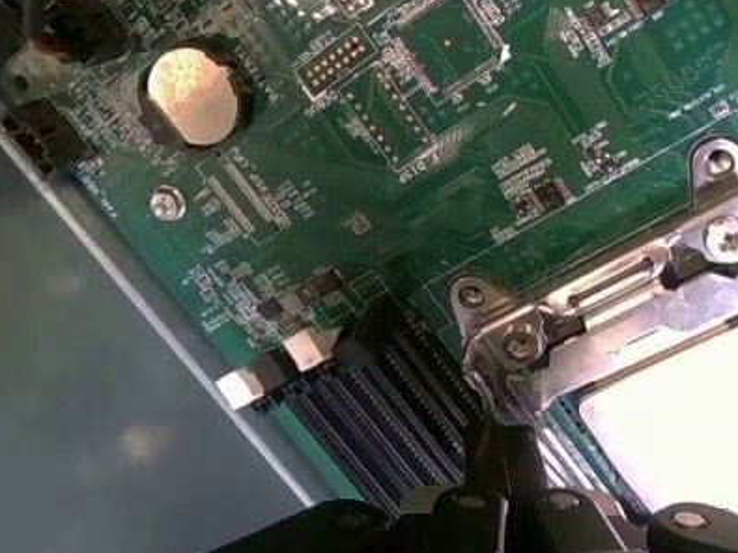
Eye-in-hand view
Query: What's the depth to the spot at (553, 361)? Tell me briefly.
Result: In this image, the depth of the spot at (553, 361) is roughly 15.0 cm.
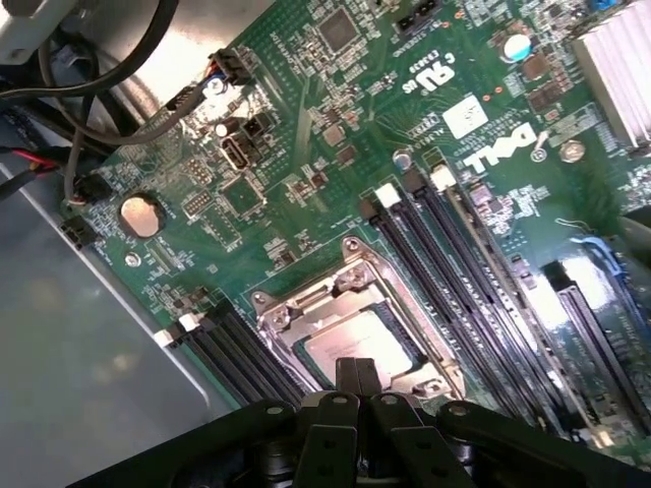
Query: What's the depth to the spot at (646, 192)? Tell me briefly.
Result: In this image, the depth of the spot at (646, 192) is roughly 15.1 cm.
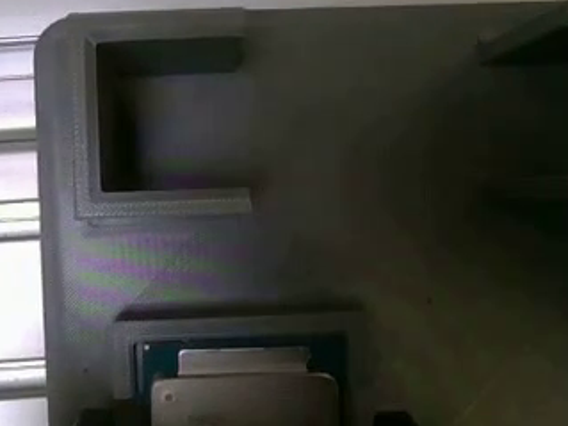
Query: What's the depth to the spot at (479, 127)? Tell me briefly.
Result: In this image, the depth of the spot at (479, 127) is roughly 17.4 cm.
